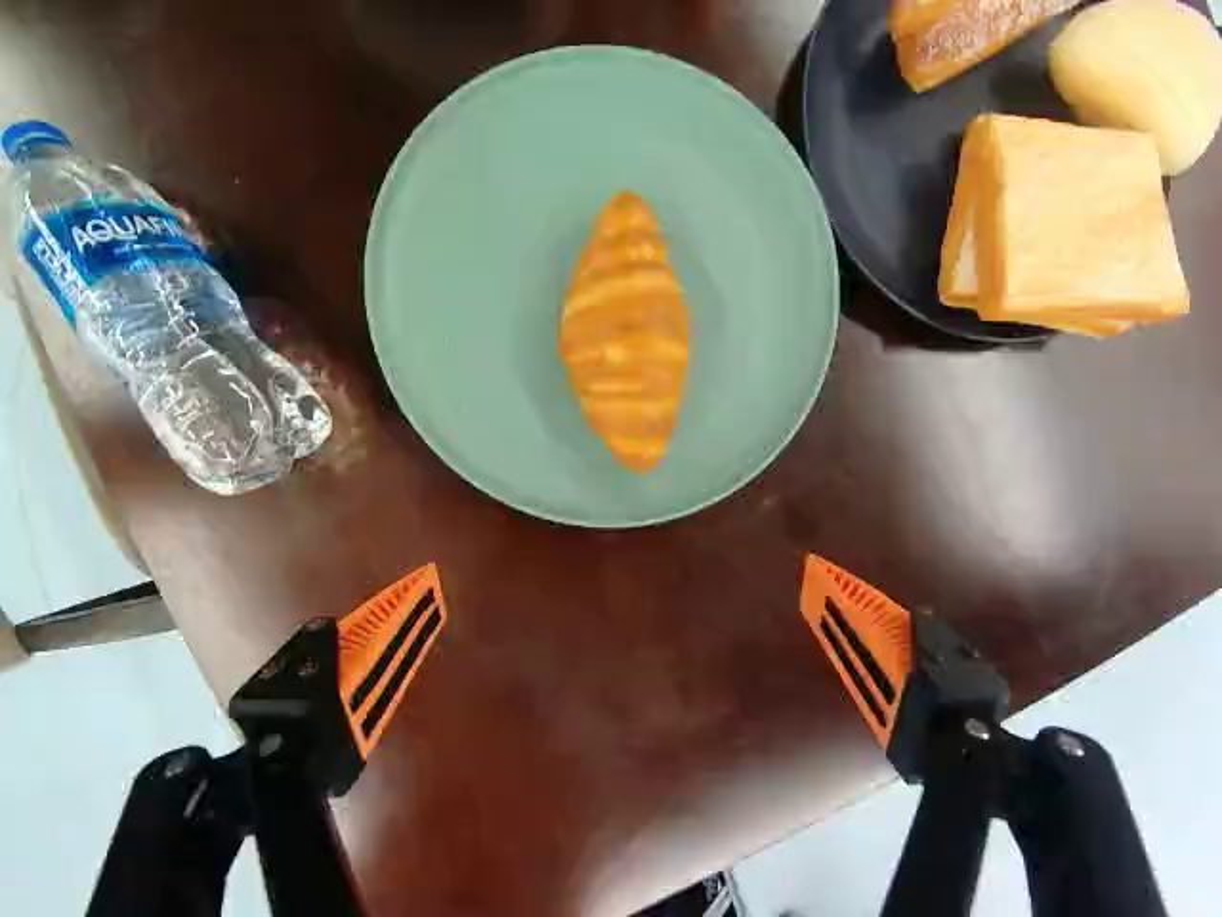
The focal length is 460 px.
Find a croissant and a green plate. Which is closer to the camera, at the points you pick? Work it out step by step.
Croissant: pixel (627, 335), depth ≈ 21.8 cm
Green plate: pixel (459, 289), depth ≈ 24.7 cm
Compare the depths: 21.8 < 24.7
Closer: croissant
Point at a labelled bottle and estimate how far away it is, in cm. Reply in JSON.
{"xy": [161, 316], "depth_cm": 19.4}
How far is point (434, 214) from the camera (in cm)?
24.1
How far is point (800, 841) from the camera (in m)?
1.097
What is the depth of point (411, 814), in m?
0.269
